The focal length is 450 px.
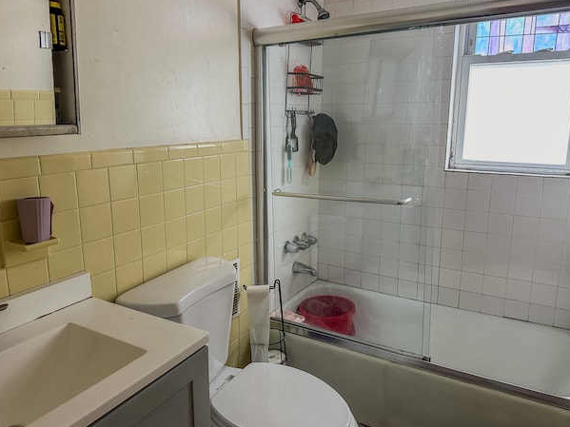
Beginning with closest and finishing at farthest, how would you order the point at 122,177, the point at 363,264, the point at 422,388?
the point at 122,177
the point at 422,388
the point at 363,264

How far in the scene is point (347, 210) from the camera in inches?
98.0

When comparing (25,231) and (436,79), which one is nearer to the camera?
(25,231)

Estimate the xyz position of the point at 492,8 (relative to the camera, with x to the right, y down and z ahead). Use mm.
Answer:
(732, -725, 1579)

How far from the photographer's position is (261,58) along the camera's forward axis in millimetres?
2095

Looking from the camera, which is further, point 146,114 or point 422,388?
point 422,388

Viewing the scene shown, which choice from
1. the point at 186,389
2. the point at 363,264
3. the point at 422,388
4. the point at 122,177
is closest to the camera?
the point at 186,389

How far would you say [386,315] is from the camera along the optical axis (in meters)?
2.39

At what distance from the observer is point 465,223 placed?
101 inches

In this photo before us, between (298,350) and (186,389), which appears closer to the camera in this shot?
(186,389)

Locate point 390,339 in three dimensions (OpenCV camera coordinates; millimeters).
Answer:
(507, 608, 2160)

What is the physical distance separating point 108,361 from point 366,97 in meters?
1.75

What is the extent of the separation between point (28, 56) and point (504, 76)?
2320mm

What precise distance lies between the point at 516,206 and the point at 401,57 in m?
1.04

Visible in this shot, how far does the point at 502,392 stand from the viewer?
5.79ft

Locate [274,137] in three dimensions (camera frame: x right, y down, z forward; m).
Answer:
(-0.05, -0.39, 2.29)

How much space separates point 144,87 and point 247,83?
2.13ft

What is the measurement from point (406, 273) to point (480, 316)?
23.0 inches

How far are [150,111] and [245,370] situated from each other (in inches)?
39.6

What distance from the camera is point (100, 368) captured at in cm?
112

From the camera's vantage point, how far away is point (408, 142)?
2.22m

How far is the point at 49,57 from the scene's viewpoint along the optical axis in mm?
1182

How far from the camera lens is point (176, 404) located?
3.51ft
